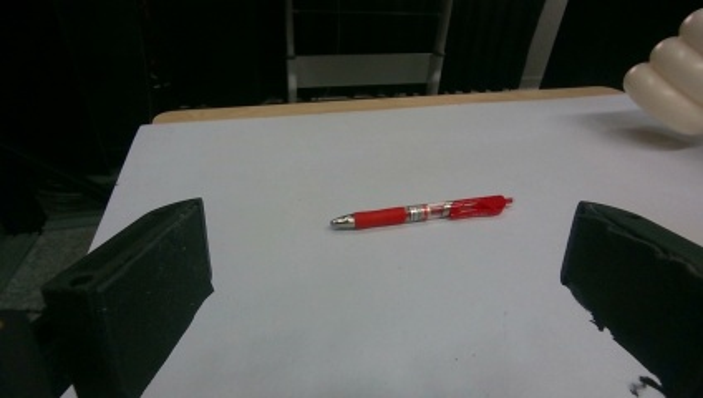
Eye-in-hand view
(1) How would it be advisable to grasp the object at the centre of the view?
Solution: Gently, across the middle of its barrel.
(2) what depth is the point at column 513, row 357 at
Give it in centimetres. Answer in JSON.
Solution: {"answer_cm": 18}
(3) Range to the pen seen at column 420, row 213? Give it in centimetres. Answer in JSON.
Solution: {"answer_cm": 27}
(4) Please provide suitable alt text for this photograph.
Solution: A red pen lies on a white tabletop between two dark gripper jaws.
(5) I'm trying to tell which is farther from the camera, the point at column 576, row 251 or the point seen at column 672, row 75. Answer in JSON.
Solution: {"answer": "point seen at column 672, row 75"}
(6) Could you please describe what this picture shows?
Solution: The picture shows a red retractable pen resting on a white table, with dark gripper jaws on either side, a pale ribbed object at the upper right and a dark background containing a light-coloured frame.
